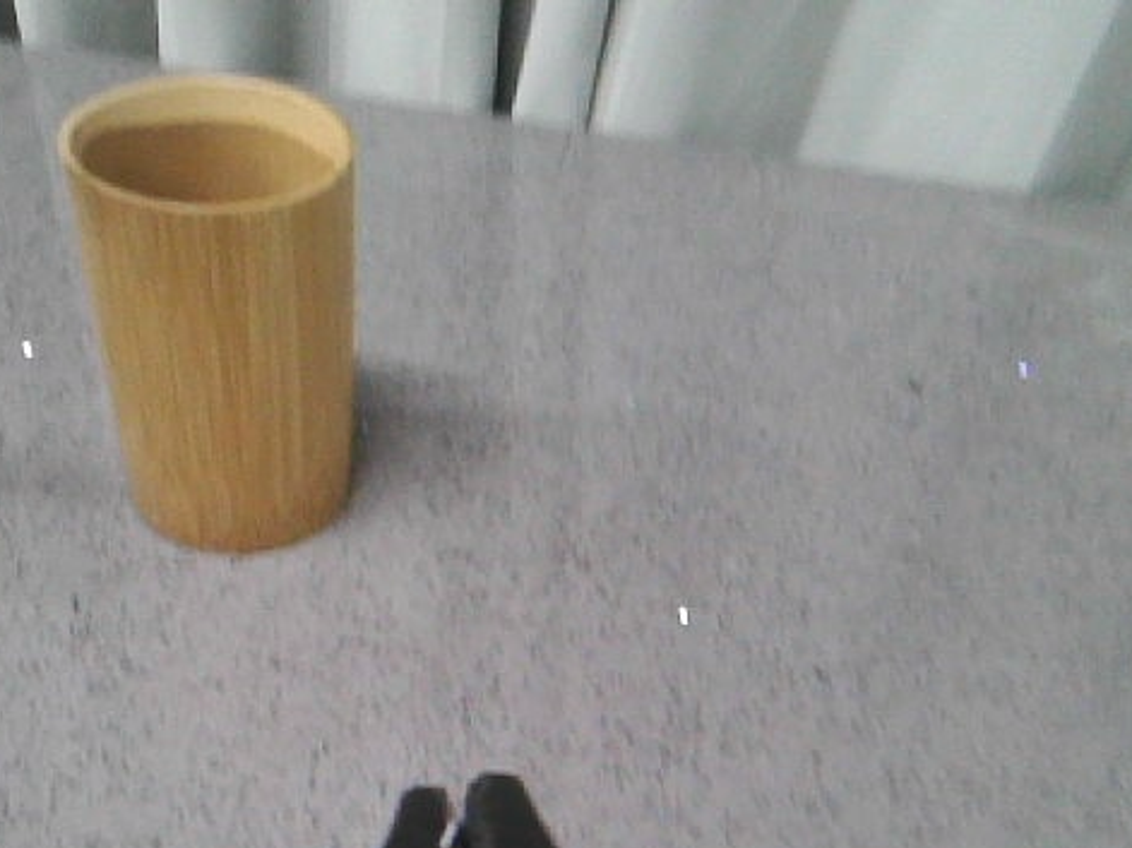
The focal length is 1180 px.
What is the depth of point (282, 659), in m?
0.372
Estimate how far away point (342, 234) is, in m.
0.347
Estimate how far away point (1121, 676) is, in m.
0.394
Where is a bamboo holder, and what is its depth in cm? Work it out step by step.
Position in the image: (212, 181)
Edges: (191, 77), (288, 542)
Span in the image = sqrt((288 - 191)^2 + (542 - 77)^2) = 475 px
Physical span: about 14.9 cm
Distance = focal length * physical span / span in the image = 1180 * 14.9 / 475 = 37.0 cm
